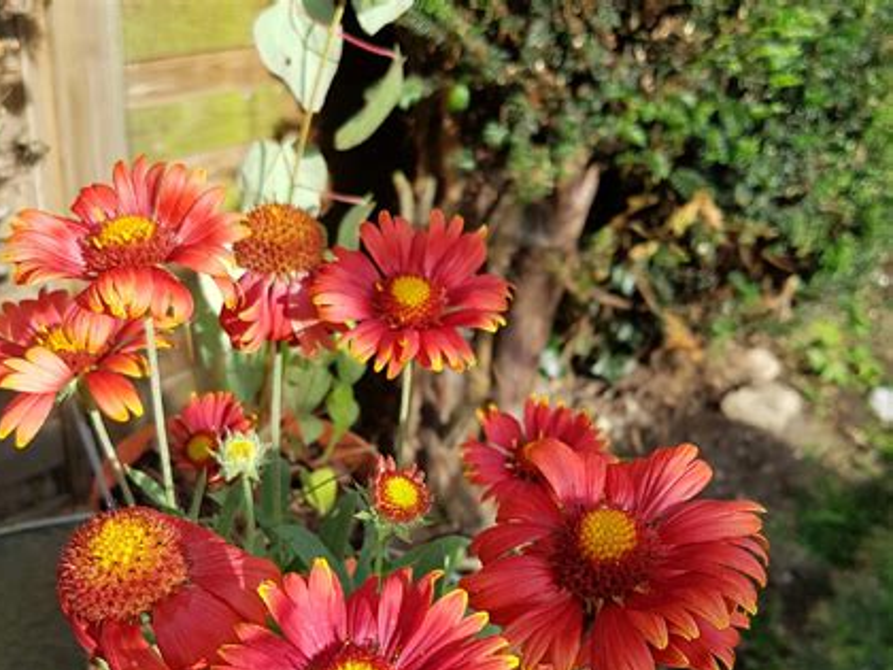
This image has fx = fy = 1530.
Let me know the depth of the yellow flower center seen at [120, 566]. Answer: 38.7 centimeters
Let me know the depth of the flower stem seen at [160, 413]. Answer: 44.8 centimeters
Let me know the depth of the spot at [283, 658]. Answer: 38.1 centimeters
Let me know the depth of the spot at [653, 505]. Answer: 42.3 centimeters
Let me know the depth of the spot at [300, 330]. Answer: 47.3 centimeters
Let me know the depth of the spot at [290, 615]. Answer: 38.2 centimeters
